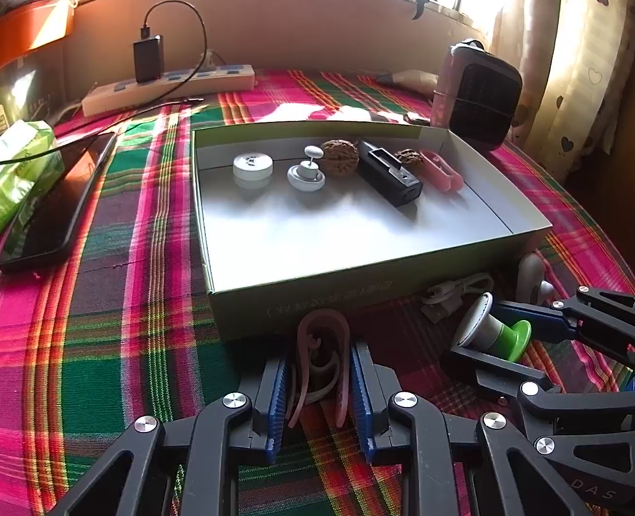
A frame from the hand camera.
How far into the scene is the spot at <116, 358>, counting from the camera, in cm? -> 11 cm
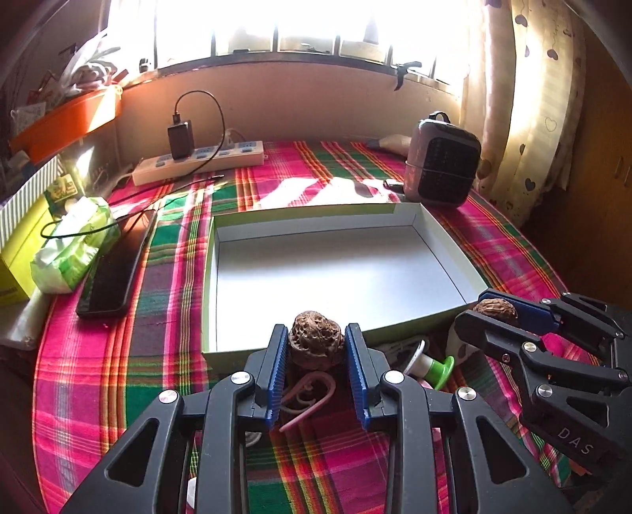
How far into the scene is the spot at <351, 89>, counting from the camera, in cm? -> 46 cm
